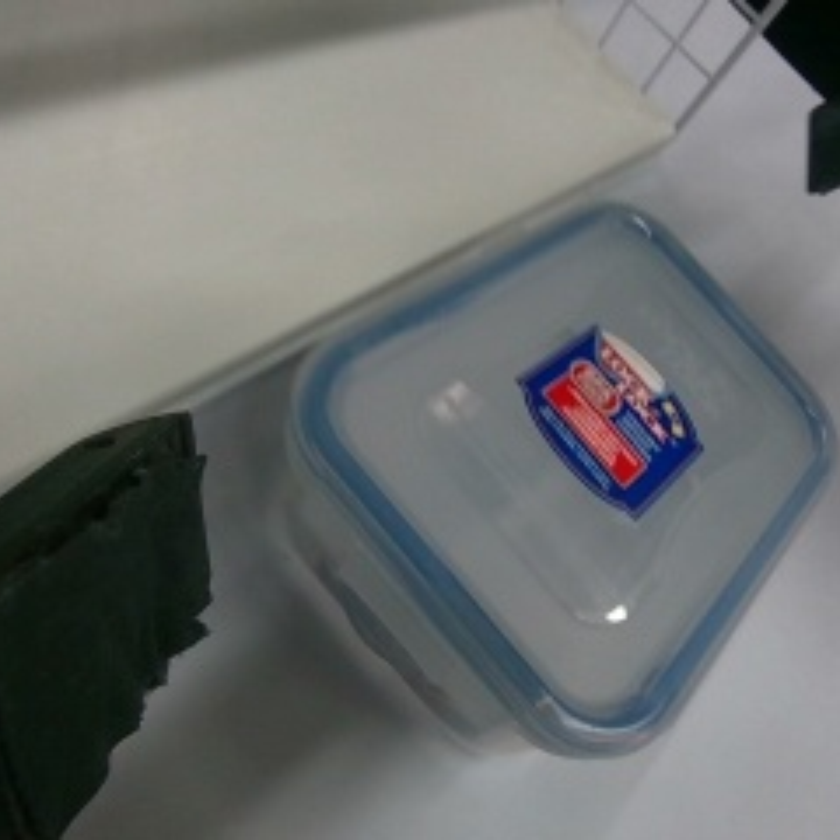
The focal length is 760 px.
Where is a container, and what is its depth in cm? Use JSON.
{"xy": [561, 432], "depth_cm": 15.3}
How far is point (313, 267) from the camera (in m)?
0.194
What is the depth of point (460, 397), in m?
0.147
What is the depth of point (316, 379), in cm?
13.6
